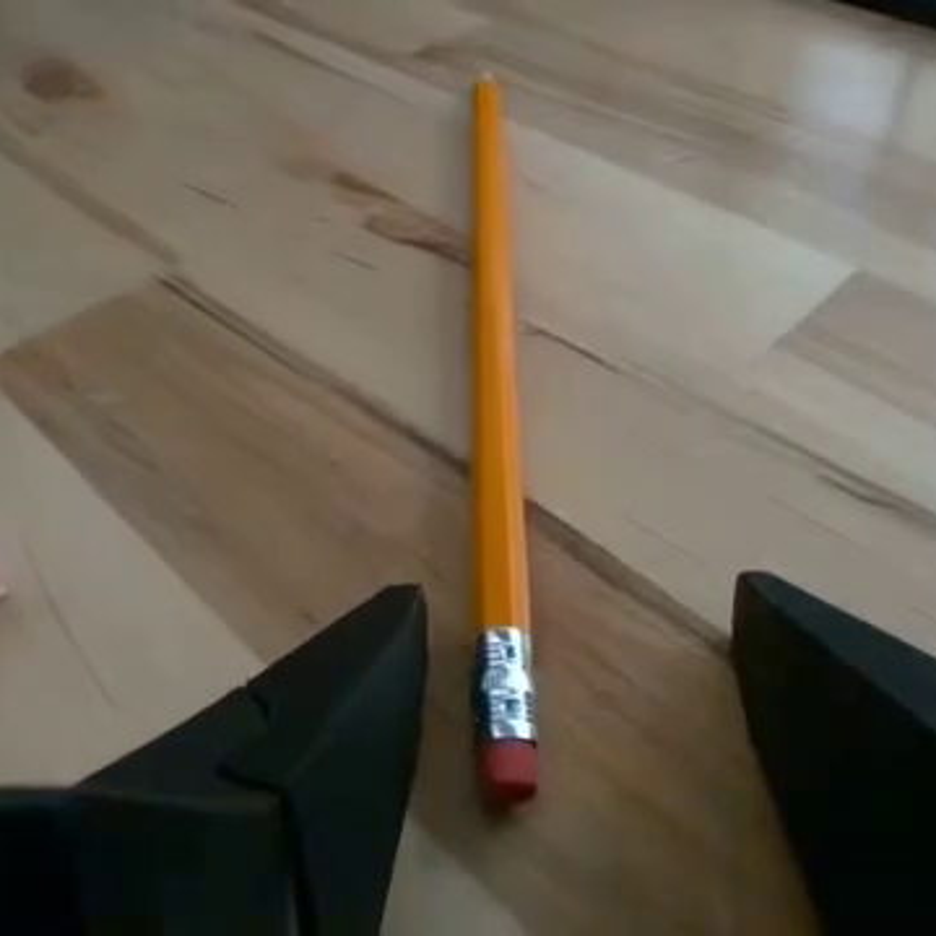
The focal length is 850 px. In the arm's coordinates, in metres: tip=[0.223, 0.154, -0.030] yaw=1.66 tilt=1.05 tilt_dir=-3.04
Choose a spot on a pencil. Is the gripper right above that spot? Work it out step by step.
Pencil: pixel (495, 391)
Where the gripper would land: (594, 612)
Error right in the image ≈ -0.013 m
Error up in the image ≈ 0.034 m
Image right, in the arm's axes = (cos(yaw), sin(yaw)) = (cos(1.66), sin(1.66)) = (-0.089, 0.996)
Image up, in the arm's axes = (-sin(yaw), cos(yaw)) = (-0.996, -0.089)
Move = error right × image right + error up × image up = -0.013 × (-0.089, 0.996) + 0.034 × (-0.996, -0.089) = (-0.033, -0.016) m
New position = tip + move = (0.223, 0.154) + (-0.033, -0.016) = (0.190, 0.138) m
Length of the move = √((-0.033)² + (-0.016)²) = 0.037 m
Lined up (within 0.02 m)? 0.037 ≥ 0.02, so no
